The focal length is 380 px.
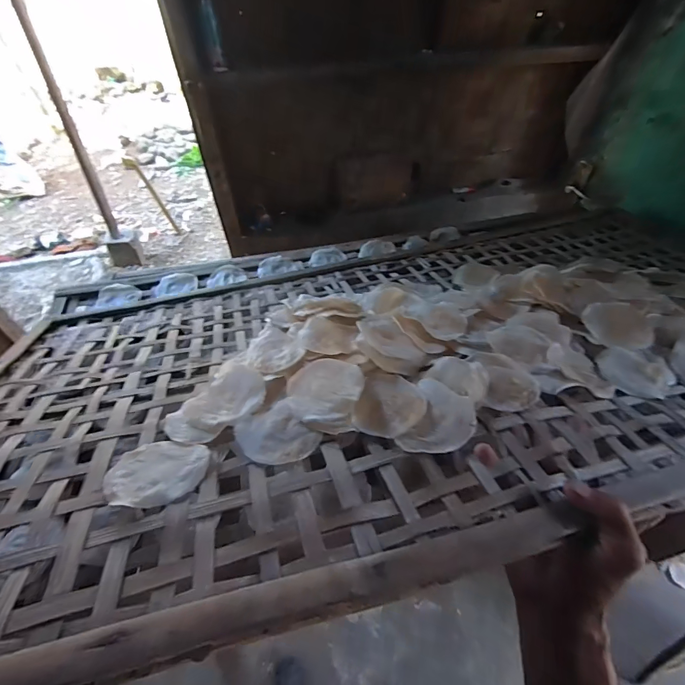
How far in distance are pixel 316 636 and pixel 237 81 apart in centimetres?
149.6

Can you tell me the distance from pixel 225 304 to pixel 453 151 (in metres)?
0.879

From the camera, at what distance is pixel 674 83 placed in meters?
0.715

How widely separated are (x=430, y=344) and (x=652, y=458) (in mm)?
223

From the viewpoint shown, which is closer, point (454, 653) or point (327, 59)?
point (327, 59)

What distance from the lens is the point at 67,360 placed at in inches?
20.36

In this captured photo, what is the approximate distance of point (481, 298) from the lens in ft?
1.751

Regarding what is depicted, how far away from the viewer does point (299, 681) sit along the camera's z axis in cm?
101.9

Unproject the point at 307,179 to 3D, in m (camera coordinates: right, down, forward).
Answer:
(-0.103, -0.482, 1.136)

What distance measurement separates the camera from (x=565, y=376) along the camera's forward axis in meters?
0.397

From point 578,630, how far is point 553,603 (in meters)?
0.020

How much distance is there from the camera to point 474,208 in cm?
116.7

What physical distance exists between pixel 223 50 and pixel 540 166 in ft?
3.115

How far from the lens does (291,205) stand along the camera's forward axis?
45.91 inches

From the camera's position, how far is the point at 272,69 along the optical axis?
918 millimetres

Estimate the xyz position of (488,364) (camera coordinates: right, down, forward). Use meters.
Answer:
(0.155, 0.023, 0.405)

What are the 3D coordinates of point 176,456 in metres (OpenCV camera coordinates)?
(-0.140, 0.096, 0.322)

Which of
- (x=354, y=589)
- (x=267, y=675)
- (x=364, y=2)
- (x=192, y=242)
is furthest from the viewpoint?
(x=192, y=242)

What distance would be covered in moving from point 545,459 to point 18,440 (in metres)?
0.478

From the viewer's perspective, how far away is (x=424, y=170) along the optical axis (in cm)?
116.1

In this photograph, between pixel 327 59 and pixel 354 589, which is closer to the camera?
pixel 354 589

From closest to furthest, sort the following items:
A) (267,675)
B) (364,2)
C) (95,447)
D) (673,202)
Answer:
(95,447) → (673,202) → (364,2) → (267,675)
